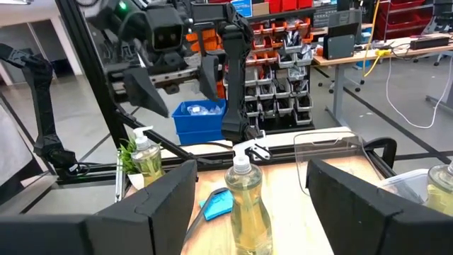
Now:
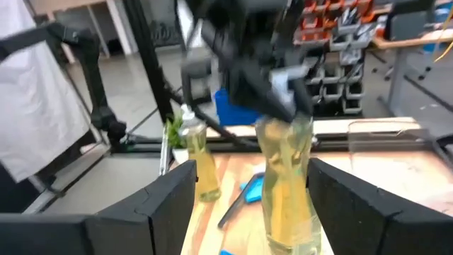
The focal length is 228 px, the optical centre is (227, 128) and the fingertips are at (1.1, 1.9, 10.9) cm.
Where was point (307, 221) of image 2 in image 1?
[264, 227]
